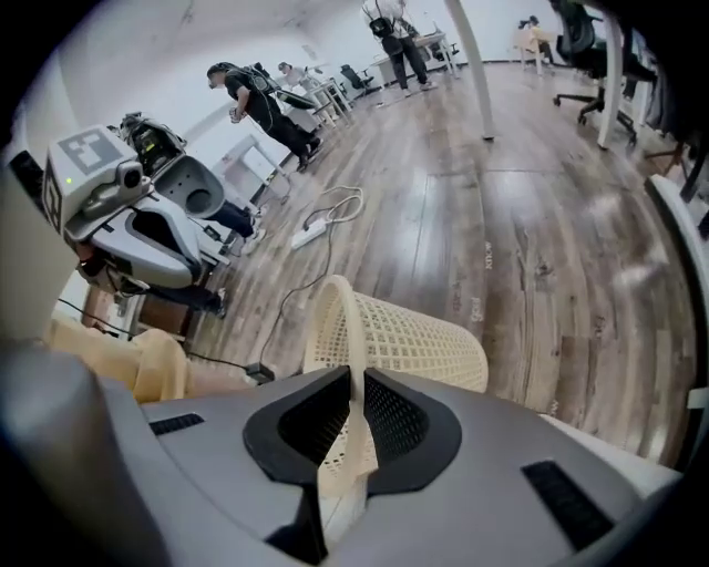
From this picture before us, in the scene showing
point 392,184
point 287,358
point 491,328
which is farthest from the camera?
point 392,184

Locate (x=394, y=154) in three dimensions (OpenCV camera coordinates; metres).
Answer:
(0.224, -0.776, 0.818)

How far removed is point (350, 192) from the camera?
85.4 cm

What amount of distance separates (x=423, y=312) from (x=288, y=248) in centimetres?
82.9

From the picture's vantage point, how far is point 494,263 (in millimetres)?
366

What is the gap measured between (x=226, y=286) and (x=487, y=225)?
1.854 m

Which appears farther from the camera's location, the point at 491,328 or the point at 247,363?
the point at 247,363

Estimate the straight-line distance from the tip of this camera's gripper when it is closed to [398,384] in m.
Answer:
0.038

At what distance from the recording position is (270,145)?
2.221m

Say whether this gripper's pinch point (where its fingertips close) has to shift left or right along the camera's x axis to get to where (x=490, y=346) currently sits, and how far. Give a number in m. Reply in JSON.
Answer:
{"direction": "right", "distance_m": 0.308}

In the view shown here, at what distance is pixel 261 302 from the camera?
2.780 ft

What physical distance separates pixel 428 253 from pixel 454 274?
106 mm

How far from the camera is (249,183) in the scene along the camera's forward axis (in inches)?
84.28

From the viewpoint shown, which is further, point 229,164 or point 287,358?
point 229,164

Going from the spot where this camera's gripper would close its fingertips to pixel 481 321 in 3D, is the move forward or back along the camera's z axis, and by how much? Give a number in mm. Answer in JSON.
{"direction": "forward", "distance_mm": 230}

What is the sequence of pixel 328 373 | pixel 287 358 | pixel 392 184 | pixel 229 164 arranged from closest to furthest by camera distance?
pixel 328 373 → pixel 287 358 → pixel 392 184 → pixel 229 164

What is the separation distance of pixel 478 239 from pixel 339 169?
1097 millimetres

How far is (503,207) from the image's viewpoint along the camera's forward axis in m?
0.398

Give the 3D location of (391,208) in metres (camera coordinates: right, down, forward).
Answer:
(0.142, -0.317, 0.637)

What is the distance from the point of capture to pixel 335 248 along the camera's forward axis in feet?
2.327

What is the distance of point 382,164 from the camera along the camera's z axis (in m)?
0.827

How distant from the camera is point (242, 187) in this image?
206.9 cm

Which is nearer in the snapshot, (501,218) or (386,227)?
(501,218)

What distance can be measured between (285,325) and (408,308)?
20.28 inches

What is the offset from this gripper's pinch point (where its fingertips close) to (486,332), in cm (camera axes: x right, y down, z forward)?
(30.7, 5.4, 21.4)

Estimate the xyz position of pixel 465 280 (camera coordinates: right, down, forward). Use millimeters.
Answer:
(285, -15, 392)

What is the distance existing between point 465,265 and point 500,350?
233 millimetres
